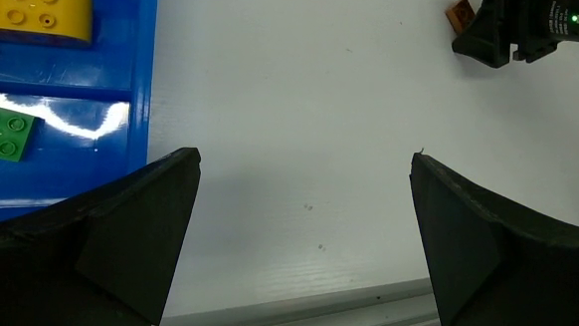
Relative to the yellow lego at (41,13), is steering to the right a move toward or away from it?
away from
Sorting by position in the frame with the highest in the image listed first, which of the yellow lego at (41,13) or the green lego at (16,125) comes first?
the yellow lego
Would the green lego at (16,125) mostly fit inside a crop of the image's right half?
no
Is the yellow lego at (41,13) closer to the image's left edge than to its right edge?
yes
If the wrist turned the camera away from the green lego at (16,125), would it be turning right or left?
right
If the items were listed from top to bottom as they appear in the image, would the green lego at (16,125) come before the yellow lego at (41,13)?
no
